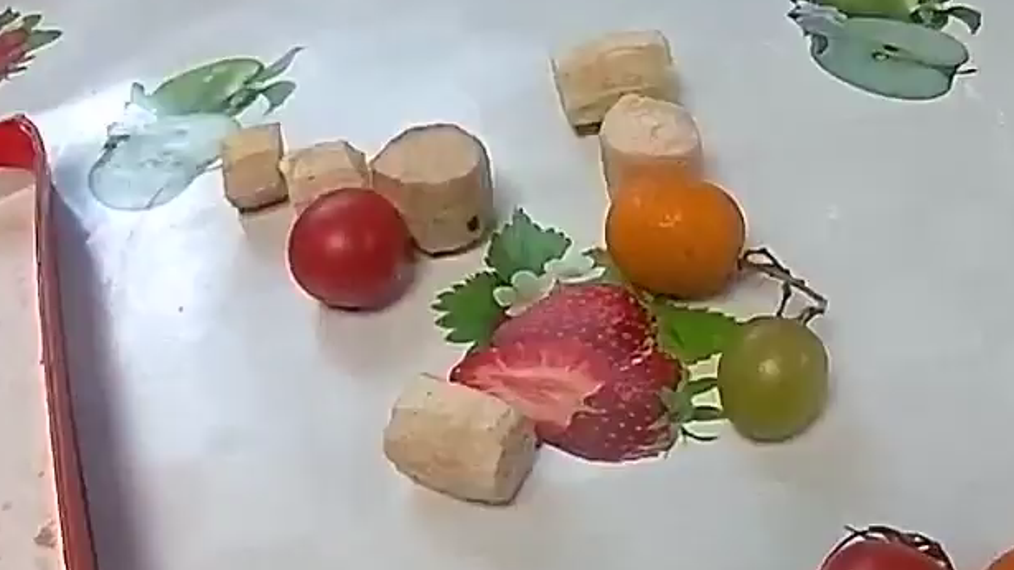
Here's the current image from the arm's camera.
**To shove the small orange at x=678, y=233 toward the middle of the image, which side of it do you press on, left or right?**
right

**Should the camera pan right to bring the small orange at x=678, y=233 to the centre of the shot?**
yes

